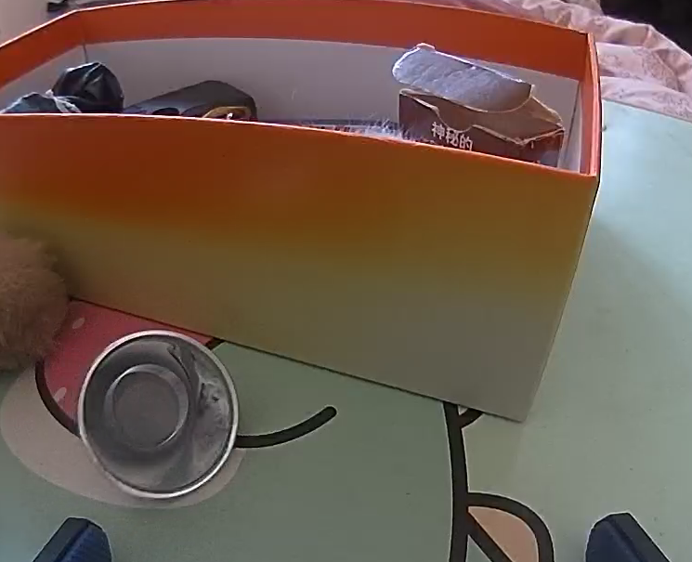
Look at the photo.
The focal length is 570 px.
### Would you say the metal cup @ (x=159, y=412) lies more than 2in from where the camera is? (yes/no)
Yes.

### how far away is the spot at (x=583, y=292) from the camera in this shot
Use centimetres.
The depth is 19.0cm.

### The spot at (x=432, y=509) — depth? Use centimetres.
12.7cm from the camera.

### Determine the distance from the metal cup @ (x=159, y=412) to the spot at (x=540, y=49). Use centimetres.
They're about 19.1cm apart.

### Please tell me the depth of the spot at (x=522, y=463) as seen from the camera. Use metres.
It's about 0.137m away.

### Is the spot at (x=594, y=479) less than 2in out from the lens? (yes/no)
No.

